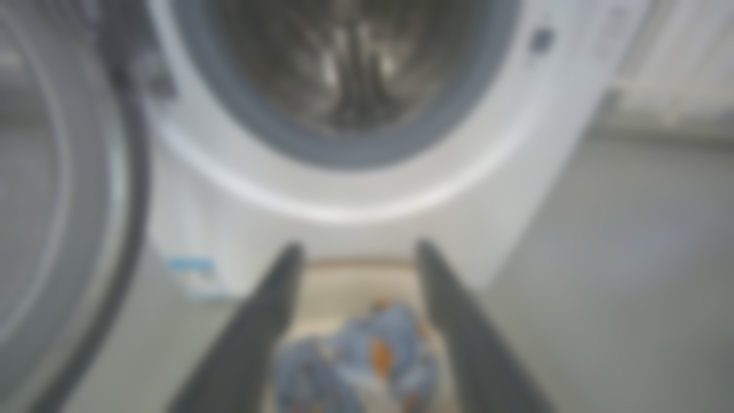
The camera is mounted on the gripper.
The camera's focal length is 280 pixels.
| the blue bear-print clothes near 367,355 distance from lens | 38.7 centimetres |
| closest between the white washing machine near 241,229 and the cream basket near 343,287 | the white washing machine |
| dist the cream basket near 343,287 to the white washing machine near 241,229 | 19.0 centimetres |
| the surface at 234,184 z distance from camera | 35.6 centimetres |
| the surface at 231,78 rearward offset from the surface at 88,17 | 8.4 centimetres |
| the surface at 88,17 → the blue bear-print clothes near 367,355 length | 45.0 centimetres |
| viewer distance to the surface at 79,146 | 19.4 centimetres |
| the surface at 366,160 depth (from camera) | 36.4 centimetres |
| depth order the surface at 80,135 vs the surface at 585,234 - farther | the surface at 585,234 |
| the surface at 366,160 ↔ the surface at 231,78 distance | 17.3 centimetres |
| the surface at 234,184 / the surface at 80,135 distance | 17.0 centimetres |
